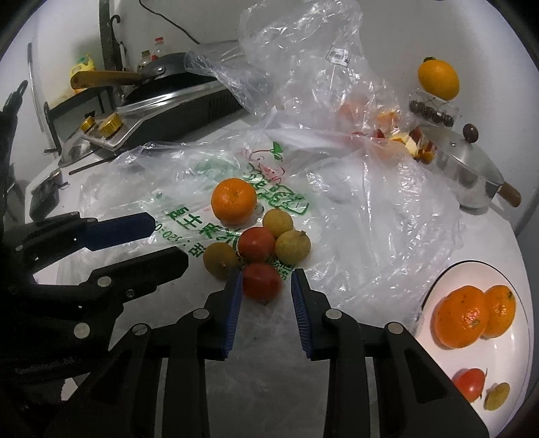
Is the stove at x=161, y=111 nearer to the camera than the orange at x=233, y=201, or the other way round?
The orange.
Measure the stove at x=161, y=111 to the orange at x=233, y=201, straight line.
Around 20.4 centimeters, point to point.
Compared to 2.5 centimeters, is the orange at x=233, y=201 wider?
Yes
